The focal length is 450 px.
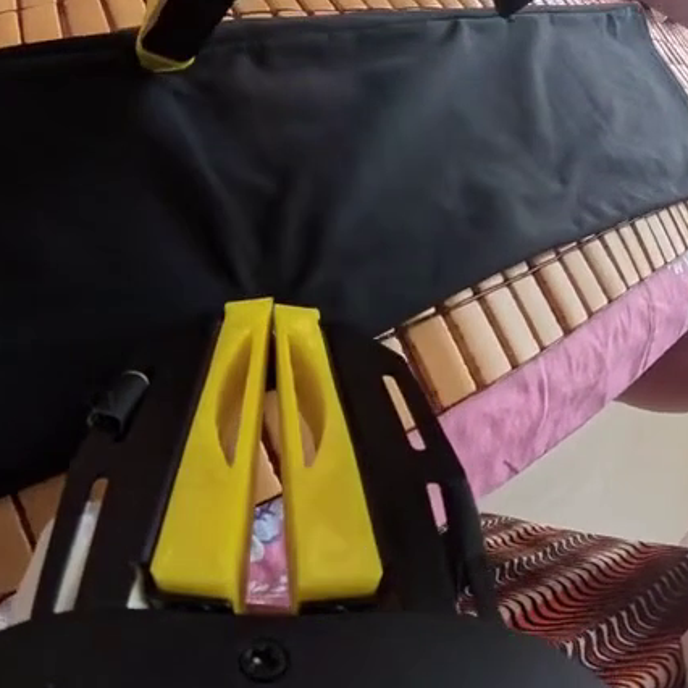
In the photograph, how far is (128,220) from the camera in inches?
7.39

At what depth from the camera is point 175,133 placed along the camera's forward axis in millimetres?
206

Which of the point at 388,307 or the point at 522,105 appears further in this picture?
the point at 522,105

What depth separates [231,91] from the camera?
0.224 meters

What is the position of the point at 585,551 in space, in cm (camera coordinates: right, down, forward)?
(34.2, 29.0, 56.3)

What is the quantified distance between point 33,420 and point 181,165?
13.8cm

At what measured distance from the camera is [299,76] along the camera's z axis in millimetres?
243

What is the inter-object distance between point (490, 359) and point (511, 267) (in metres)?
0.062

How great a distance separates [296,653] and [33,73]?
27.6 cm

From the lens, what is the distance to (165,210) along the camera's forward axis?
0.641ft

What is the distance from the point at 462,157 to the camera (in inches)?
10.75

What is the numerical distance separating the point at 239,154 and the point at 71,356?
130 millimetres

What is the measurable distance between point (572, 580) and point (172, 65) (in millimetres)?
647

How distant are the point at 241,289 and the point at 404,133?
147 millimetres

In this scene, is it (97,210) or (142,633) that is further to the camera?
(97,210)

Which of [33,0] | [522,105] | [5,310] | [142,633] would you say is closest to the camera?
[142,633]

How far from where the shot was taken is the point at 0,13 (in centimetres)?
18.8

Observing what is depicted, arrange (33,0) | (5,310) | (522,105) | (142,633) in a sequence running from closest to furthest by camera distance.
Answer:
1. (142,633)
2. (5,310)
3. (33,0)
4. (522,105)

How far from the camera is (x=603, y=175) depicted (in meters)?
0.332

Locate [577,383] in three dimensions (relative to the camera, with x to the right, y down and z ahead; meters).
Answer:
(0.158, 0.029, 0.290)

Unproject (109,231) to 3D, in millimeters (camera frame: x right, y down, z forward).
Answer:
(-106, -50, 183)

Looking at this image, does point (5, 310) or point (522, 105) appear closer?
point (5, 310)

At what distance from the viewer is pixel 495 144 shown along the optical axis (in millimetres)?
289
